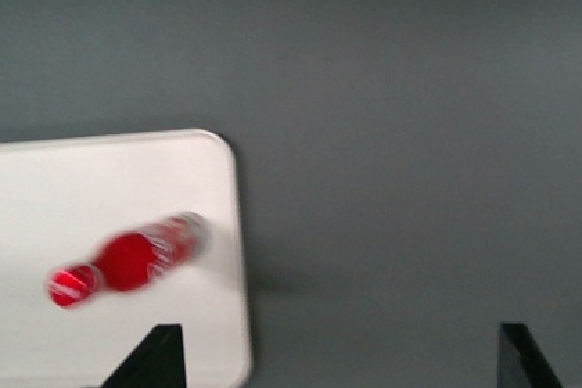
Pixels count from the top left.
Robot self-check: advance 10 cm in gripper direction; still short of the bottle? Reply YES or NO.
YES
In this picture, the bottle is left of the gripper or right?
left
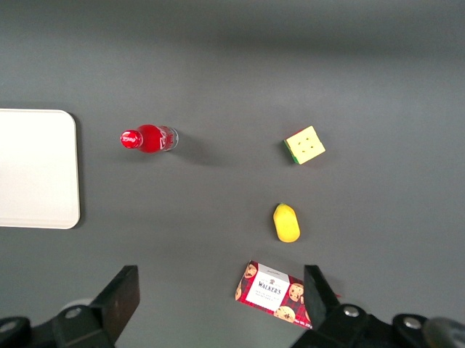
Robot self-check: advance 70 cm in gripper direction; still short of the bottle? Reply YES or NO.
NO
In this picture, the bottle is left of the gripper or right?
left
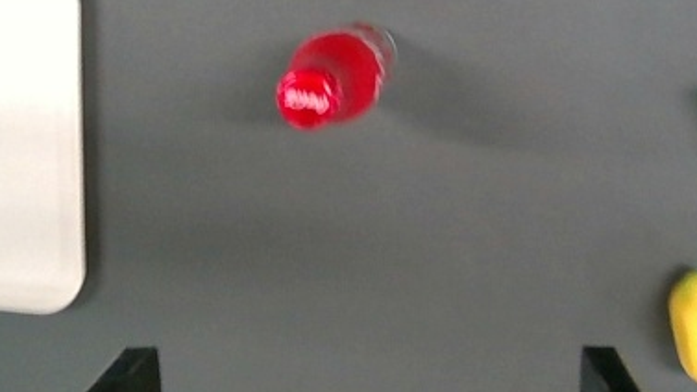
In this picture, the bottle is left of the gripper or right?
left
